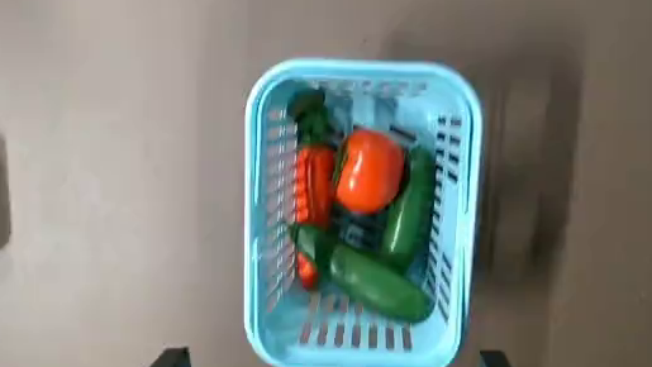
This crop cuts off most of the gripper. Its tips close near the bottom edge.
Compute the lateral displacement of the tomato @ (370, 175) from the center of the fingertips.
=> 1.3 cm right
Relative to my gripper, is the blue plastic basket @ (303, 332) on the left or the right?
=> Left
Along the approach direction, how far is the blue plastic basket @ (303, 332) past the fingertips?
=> 31.5 cm
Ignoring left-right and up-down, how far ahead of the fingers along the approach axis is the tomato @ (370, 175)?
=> 33.9 cm
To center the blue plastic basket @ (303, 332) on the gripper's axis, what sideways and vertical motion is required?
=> 5.4 cm left, then 13.0 cm down
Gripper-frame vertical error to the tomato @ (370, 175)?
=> 2.3 cm up
